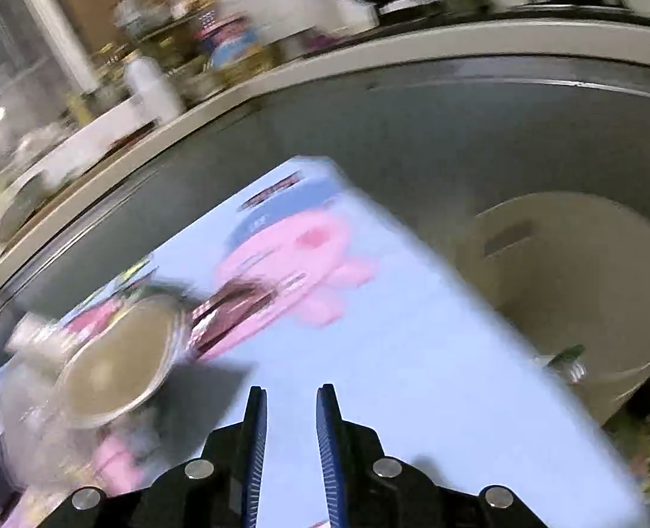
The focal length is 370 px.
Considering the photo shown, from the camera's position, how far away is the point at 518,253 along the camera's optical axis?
32.4 centimetres

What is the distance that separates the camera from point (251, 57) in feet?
3.211

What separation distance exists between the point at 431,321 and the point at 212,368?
0.154 m

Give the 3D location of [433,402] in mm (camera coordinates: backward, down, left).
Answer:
(-170, 68, -56)

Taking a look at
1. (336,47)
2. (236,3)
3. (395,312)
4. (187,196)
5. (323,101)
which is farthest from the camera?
(236,3)

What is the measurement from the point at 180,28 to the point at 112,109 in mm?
370

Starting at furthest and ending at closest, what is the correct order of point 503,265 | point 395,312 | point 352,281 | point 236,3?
point 236,3, point 503,265, point 352,281, point 395,312

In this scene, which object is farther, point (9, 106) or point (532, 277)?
point (9, 106)

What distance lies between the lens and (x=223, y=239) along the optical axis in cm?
39.2

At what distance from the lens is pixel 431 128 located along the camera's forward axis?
1.833 ft

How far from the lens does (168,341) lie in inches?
7.67

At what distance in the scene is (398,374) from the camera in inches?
7.50

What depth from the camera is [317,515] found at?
0.146 m

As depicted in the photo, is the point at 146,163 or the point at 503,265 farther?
the point at 146,163

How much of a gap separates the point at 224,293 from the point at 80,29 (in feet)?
4.574

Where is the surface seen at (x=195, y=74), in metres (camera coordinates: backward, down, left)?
(-0.989, -0.605, 0.381)

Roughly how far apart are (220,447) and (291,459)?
11.1 cm

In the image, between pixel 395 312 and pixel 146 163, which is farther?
pixel 146 163

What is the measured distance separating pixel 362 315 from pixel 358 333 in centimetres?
1.5

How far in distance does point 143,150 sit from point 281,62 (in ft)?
1.908

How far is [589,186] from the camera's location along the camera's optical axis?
15.62 inches

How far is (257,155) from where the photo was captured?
35.88 inches

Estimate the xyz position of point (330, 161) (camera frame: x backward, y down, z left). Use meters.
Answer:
(-0.817, -0.234, -0.015)
